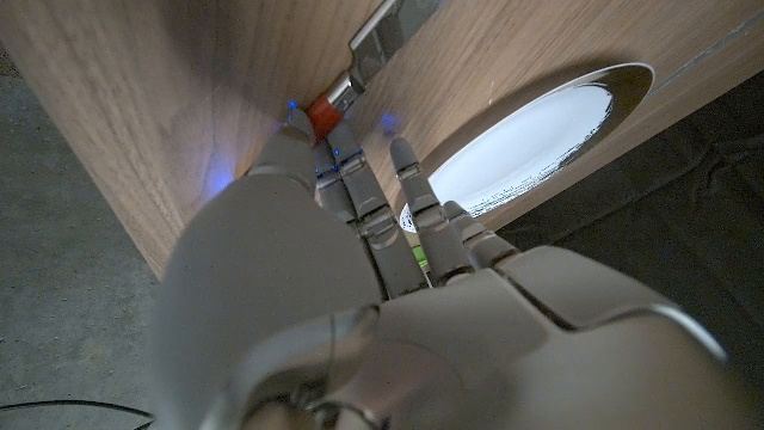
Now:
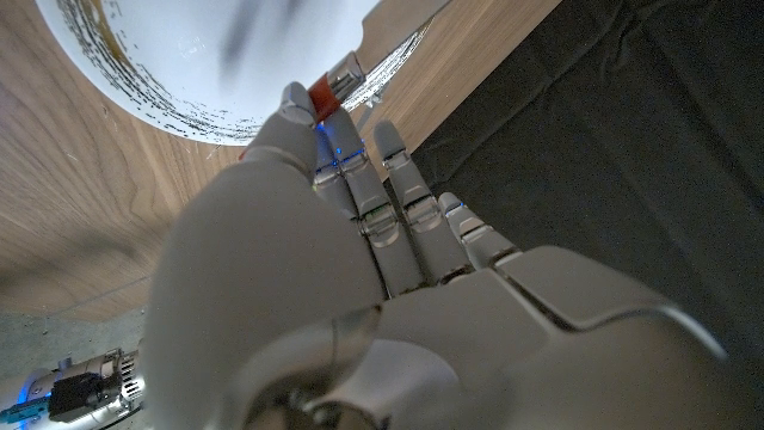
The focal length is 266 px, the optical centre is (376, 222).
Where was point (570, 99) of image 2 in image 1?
[677, 243]
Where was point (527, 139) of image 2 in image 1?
[631, 268]
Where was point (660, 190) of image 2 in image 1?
out of view
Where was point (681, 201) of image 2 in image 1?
out of view
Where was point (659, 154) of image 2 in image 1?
out of view
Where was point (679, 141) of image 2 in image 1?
out of view
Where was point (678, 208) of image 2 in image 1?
out of view
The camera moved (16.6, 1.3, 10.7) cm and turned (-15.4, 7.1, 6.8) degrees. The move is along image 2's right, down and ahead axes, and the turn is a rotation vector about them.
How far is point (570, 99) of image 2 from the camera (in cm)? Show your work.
Match in image 1: (677, 243)
Lens distortion: small, but non-square pixels can throw off triangulation
Depth by eye ≈ 40.7 cm
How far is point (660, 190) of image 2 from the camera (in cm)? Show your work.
Match in image 1: out of view, so can't triangulate
Depth by eye ≈ 36.5 cm
